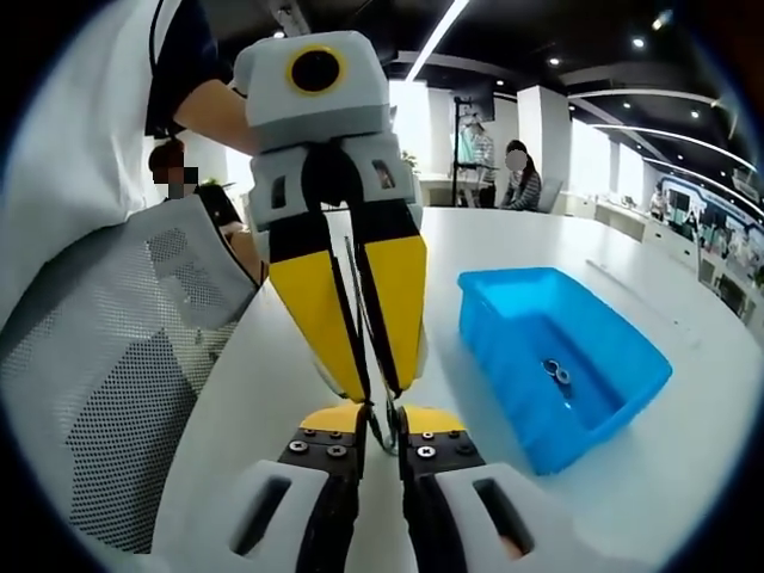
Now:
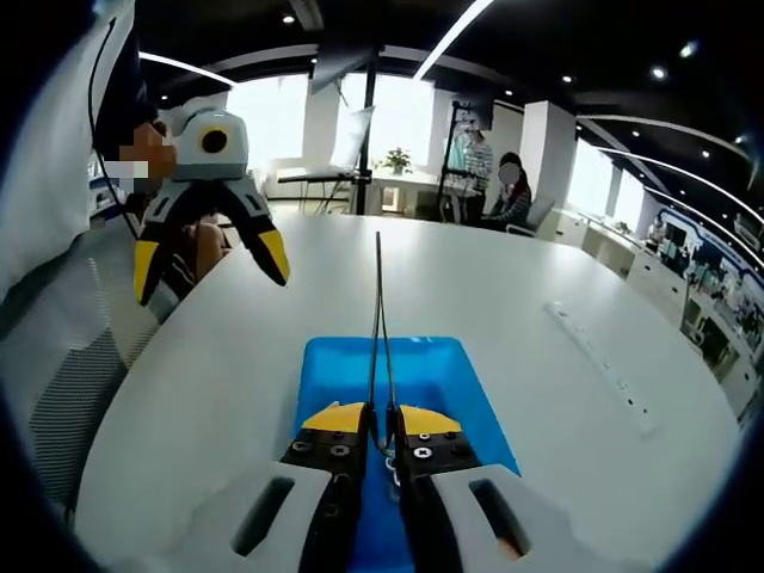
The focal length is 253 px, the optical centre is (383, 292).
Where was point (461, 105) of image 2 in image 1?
[462, 100]
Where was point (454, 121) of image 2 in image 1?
[458, 116]
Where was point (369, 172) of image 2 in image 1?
hidden
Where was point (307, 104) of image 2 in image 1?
hidden
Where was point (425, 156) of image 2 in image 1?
[429, 156]
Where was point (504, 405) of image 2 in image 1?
hidden
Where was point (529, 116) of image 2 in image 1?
[523, 103]
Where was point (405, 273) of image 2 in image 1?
[471, 245]
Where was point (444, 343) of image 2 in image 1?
[550, 272]
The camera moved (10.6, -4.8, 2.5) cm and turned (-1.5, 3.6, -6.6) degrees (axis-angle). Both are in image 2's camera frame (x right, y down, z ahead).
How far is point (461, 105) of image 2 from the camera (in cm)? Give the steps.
Same point in image 1: (462, 100)
Lens distortion: too large to triangulate
Estimated depth ≈ 149.0 cm
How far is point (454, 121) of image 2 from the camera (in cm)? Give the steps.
Same point in image 1: (458, 116)
Lens distortion: too large to triangulate
Estimated depth ≈ 154.3 cm
